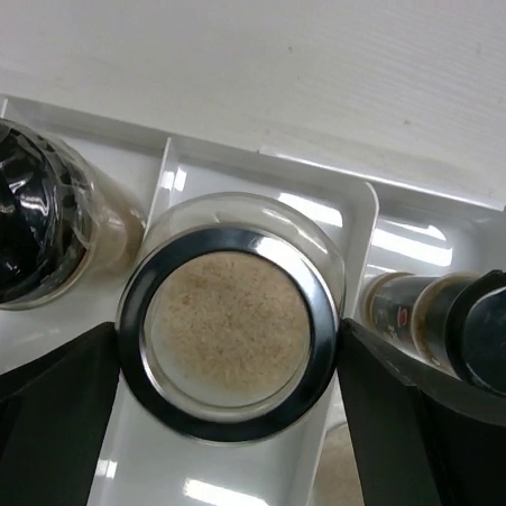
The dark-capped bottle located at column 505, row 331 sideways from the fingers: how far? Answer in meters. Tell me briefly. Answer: It's 0.086 m to the right.
